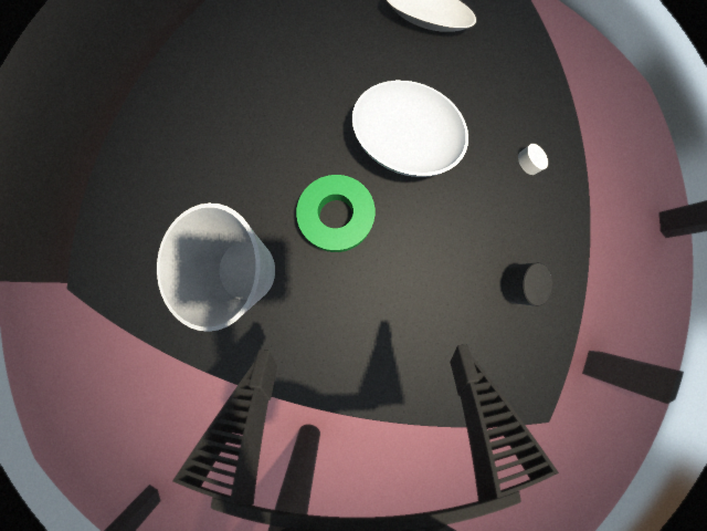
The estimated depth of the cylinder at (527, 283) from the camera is 0.199 m.
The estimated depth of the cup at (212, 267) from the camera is 0.217 m.
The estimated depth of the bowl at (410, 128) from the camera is 0.242 m.
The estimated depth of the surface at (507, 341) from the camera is 0.236 m.
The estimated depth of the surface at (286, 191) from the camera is 0.238 m.
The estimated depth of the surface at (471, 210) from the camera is 0.243 m.
